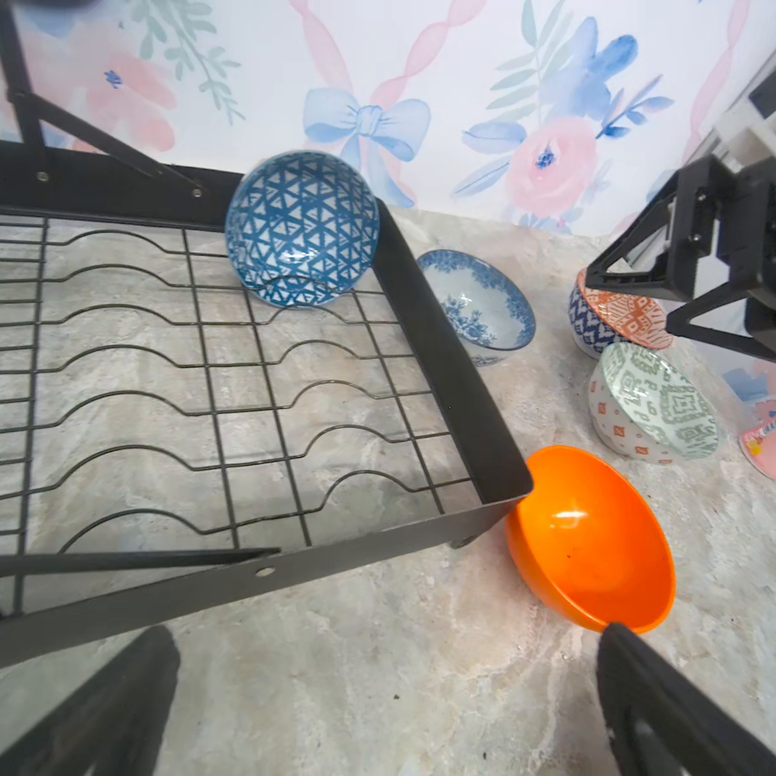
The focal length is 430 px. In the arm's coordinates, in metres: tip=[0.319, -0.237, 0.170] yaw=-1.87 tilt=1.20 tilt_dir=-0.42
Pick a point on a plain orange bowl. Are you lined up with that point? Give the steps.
Plain orange bowl: at (588, 545)
Where the gripper would land if lowered straight down: (276, 736)
Gap right in the picture ~ 0.199 m
Gap up in the picture ~ 0.105 m
Picture right, in the arm's axes = (cos(yaw), sin(yaw)) = (cos(-1.87), sin(-1.87)) = (-0.295, -0.956)
Picture up, in the arm's axes = (-sin(yaw), cos(yaw)) = (0.956, -0.295)
Move = gap right * picture right + gap up * picture up = 0.199 * (-0.295, -0.956) + 0.105 * (0.956, -0.295) = (0.042, -0.221) m
Target = tip + move = (0.319, -0.237) + (0.042, -0.221) = (0.361, -0.458) m
Length of the move = sqrt(0.042**2 + (-0.221)**2) = 0.225 m
Lined up (within 0.02 m)? 0.225 >= 0.02, so no
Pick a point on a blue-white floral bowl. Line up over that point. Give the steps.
Blue-white floral bowl: at (485, 305)
Where the gripper would land if lowered straight down: (276, 736)
Gap right in the picture ~ 0.144 m
Gap up in the picture ~ 0.320 m
Picture right, in the arm's axes = (cos(yaw), sin(yaw)) = (cos(-1.87), sin(-1.87)) = (-0.295, -0.956)
Picture up, in the arm's axes = (-sin(yaw), cos(yaw)) = (0.956, -0.295)
Move = gap right * picture right + gap up * picture up = 0.144 * (-0.295, -0.956) + 0.320 * (0.956, -0.295) = (0.263, -0.232) m
Target = tip + move = (0.319, -0.237) + (0.263, -0.232) = (0.582, -0.469) m
Length of the move = sqrt(0.263**2 + (-0.232)**2) = 0.351 m
Lined up already (within 0.02 m)? 0.351 >= 0.02, so no
